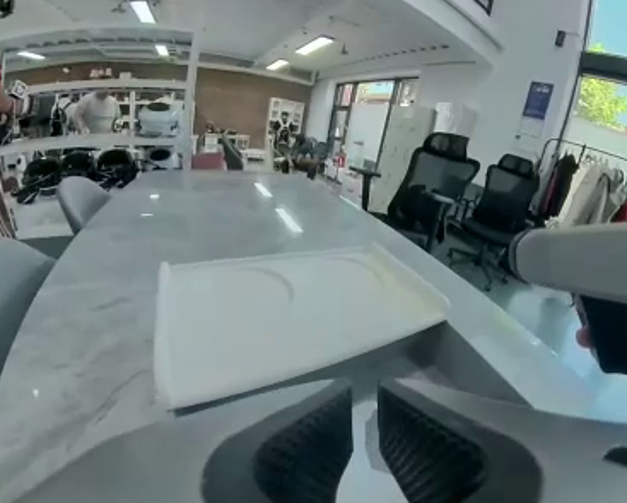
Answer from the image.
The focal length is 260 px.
(1) Say how far the surface at (347,81) is from the surface at (352,132).
Solution: 3.6 feet
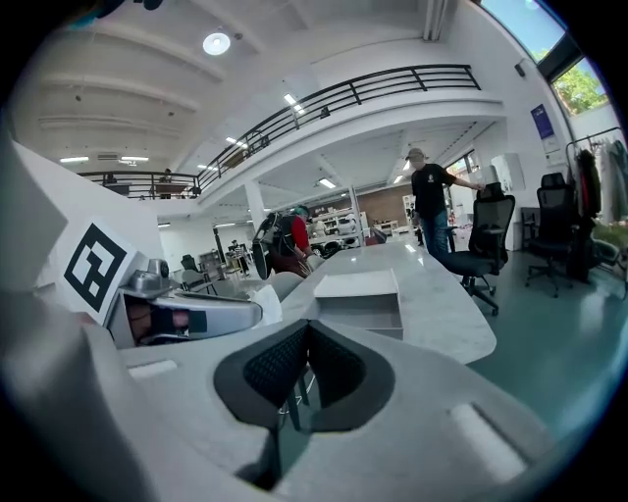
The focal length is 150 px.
(2) Say how far the surface at (292,126) is from the surface at (414,140).
Solution: 9.0 feet
